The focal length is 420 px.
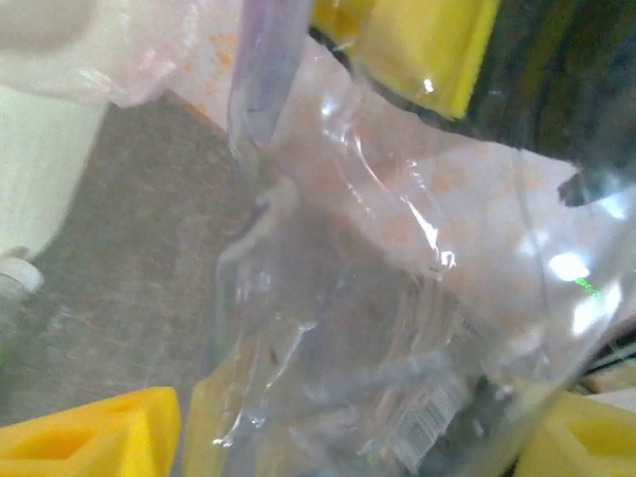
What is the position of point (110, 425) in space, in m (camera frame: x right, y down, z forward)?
(-0.036, 0.033, 0.072)

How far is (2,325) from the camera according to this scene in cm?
31.7

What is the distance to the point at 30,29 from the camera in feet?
0.54

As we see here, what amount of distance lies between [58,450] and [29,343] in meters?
0.32

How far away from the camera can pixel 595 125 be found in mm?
90

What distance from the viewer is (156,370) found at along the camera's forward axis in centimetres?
37.4

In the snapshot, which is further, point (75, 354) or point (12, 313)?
point (75, 354)

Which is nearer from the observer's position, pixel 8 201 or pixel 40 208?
pixel 8 201

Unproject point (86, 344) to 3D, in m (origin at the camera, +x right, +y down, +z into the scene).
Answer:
(-0.199, 0.091, 0.355)

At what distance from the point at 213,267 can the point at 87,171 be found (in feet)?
0.56

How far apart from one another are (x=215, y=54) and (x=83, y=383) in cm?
46.2

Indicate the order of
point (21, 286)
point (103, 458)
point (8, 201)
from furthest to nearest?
point (21, 286), point (8, 201), point (103, 458)

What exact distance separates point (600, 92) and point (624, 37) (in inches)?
0.43

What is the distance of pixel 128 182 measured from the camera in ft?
1.57

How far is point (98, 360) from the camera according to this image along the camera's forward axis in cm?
35.3

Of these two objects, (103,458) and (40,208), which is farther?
(40,208)

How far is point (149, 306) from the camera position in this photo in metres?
0.41

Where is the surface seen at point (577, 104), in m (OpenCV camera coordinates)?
(0.057, -0.029, 0.091)

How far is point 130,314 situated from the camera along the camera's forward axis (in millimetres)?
392

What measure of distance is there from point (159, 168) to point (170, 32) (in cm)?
31.1

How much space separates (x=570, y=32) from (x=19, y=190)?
1.014ft

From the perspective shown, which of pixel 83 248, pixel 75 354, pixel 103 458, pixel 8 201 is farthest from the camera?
pixel 83 248

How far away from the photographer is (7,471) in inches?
2.37
